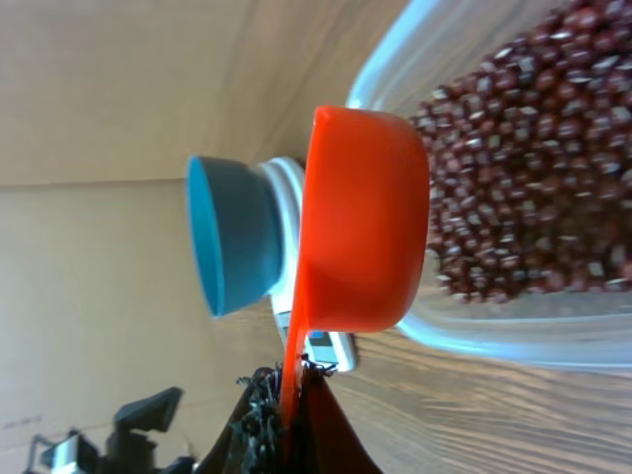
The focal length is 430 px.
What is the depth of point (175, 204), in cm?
116.7
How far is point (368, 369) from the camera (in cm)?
36.0
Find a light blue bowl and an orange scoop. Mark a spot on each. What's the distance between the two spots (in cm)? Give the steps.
Light blue bowl: at (233, 217), depth ≈ 36.7 cm
Orange scoop: at (365, 191), depth ≈ 9.5 cm
Gap across the image ≈ 7.1 cm
Depth gap = 36.7 - 9.5 = 27.2 cm
Straight-line distance = sqrt(gap across the image^2 + depth gap^2) = sqrt(7.1^2 + 27.2^2) = 28.1 cm
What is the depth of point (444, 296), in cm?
17.6
